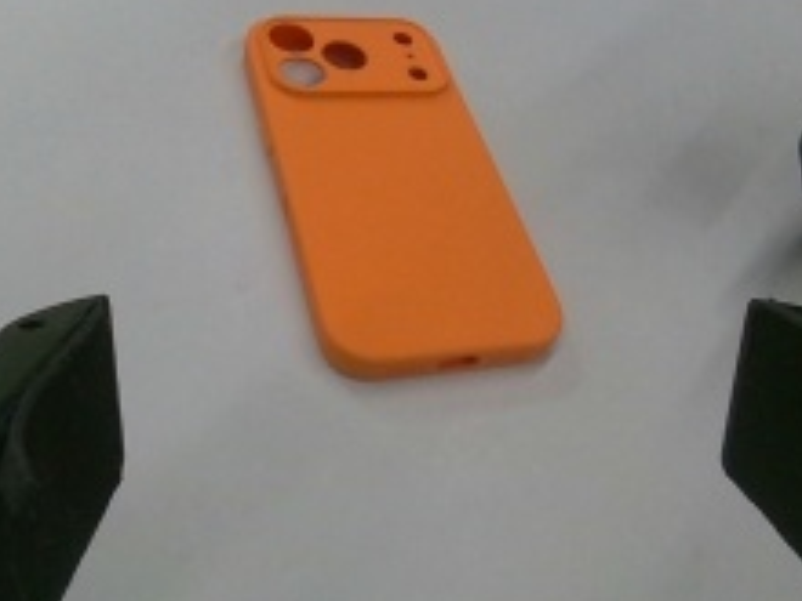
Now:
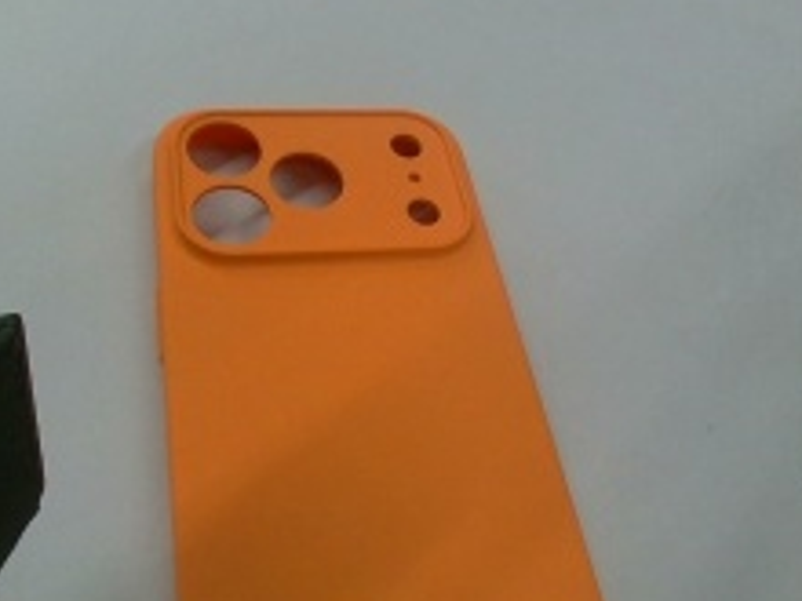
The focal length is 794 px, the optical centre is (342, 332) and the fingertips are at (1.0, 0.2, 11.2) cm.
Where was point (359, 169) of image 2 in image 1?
[375, 50]
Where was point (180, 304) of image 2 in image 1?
[279, 118]
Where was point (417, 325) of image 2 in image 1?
[421, 131]
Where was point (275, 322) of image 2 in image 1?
[337, 127]
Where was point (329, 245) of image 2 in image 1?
[364, 88]
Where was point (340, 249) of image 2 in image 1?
[370, 91]
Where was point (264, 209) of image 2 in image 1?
[321, 70]
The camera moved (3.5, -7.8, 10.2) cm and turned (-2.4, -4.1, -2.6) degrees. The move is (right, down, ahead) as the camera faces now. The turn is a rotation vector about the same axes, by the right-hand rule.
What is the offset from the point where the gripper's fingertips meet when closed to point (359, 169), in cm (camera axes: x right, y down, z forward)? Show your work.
Match in image 1: (375, 50)
Lens distortion: small
Without the rotation = (375, 50) rotated by (2.4, 4.1, 2.6) degrees = (447, 13)
Parallax in y = 13 − 169 = -156 px
Pixels from centre = 13 − 332 = -319 px
Depth = (focal length × move down − pixels from centre × move ahead) / parallax = (794 × (-7.8) − (-319) × 10.2) / (-156) = (-6193.2 − (-3253.8)) / (-156) = -2939.4 / (-156) = 18.8 cm
Right of the camera = (x − centre x) × depth / focal length = (359 − 342) × 18.8 / 794 = 0.4 cm
Down from the camera = (y − centre y) × depth / focal length = (169 − 332) × 18.8 / 794 = -3.9 cm
Offset = (right, down, depth) − fingertips = (0.4, -3.9, 18.8) − (1.0, 0.2, 11.2) = (-0.6, -4.1, 7.6) cm
Would the fingertips close on that exact spot? no
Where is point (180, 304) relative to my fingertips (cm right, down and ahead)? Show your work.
Match in image 1: (279, 118)
Lens distortion: small
Without the rotation = (279, 118) rotated by (2.4, 4.1, 2.6) degrees = (346, 81)
Parallax in y = 81 − 304 = -223 px
Pixels from centre = 81 − 332 = -251 px
Depth = (focal length × move down − pixels from centre × move ahead) / parallax = (794 × (-7.8) − (-251) × 10.2) / (-223) = (-6193.2 − (-2560.2)) / (-223) = -3633 / (-223) = 16.3 cm
Right of the camera = (x − centre x) × depth / focal length = (180 − 342) × 16.3 / 794 = -3.3 cm
Down from the camera = (y − centre y) × depth / focal length = (304 − 332) × 16.3 / 794 = -0.6 cm
Offset = (right, down, depth) − fingertips = (-3.3, -0.6, 16.3) − (1.0, 0.2, 11.2) = (-4.3, -0.8, 5.1) cm
Would the fingertips close on that exact spot? no
